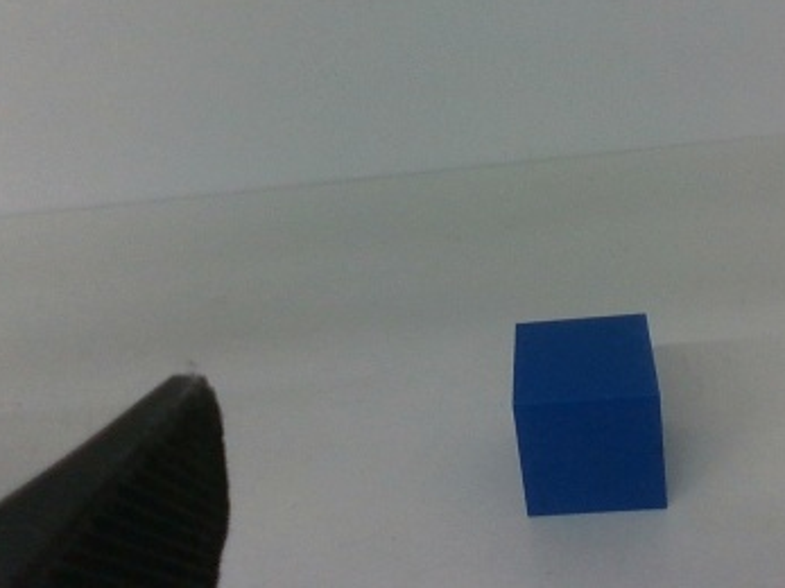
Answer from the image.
Prompt: Where is the blue cube left-right relative to the gripper fingers, and how far? Roughly is fine.
Response: 3 centimetres to the right.

Prompt: Going 10 centimetres along the direction the fingers point: short of the blue cube still? (yes/no)
Response: yes

